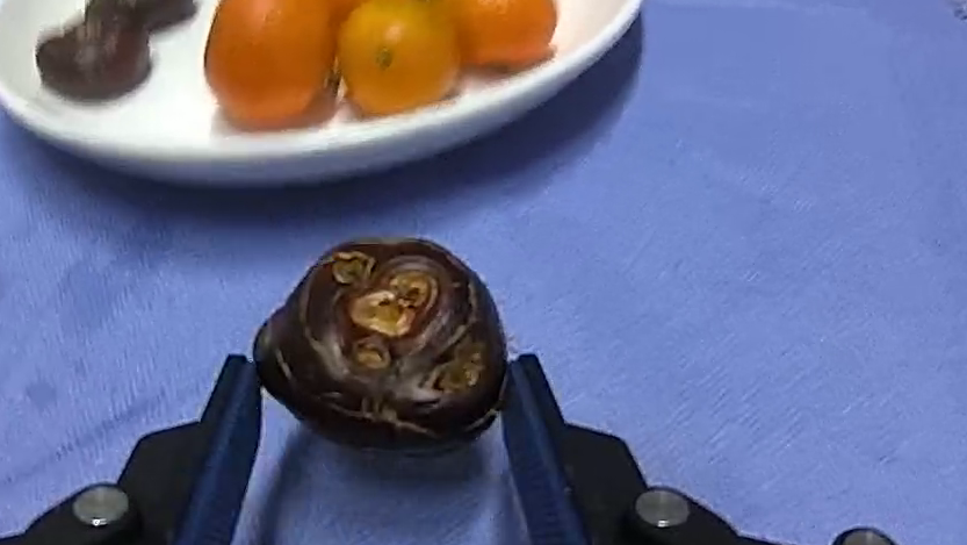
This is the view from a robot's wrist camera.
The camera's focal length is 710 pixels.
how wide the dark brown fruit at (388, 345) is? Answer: I'd put it at 4.3 centimetres.
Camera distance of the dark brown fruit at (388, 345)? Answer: Close to 11.3 centimetres.
